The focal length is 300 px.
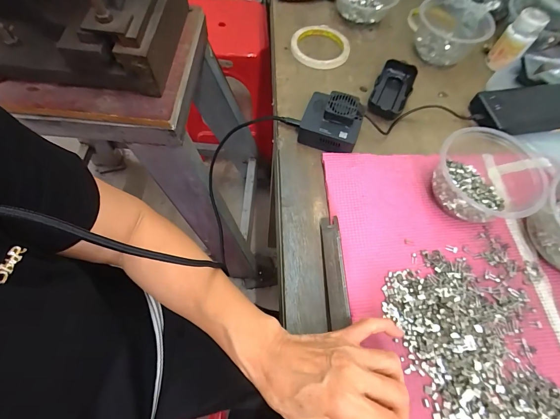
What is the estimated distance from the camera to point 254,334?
0.894 feet

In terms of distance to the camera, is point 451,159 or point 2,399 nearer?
point 2,399

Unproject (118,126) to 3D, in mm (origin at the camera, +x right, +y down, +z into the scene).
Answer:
(-260, -133, 486)

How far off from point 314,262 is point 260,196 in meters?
0.827

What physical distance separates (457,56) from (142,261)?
1.877ft

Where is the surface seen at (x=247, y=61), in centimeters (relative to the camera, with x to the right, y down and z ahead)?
(-9.6, -43.9, 89.1)

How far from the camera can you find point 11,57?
1.514ft

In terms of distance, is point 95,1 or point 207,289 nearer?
point 207,289

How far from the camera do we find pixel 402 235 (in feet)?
1.175

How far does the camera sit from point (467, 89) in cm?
48.7

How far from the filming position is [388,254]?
0.347 m

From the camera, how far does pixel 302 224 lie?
36.9 cm

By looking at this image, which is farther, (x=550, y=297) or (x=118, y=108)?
(x=118, y=108)

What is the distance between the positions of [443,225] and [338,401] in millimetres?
247

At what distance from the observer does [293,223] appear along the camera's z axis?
0.369 m

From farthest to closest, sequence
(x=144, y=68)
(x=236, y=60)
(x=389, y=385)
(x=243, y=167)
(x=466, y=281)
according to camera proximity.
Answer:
(x=243, y=167) → (x=236, y=60) → (x=144, y=68) → (x=466, y=281) → (x=389, y=385)

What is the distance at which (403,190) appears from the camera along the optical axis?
1.264 feet

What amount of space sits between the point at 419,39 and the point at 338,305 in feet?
1.564

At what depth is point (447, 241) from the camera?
1.168ft

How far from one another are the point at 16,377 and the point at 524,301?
0.461 m

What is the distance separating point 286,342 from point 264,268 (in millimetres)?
798

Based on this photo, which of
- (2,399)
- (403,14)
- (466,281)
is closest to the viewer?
(2,399)

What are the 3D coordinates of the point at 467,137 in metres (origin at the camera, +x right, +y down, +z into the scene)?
(0.220, -0.084, 0.353)
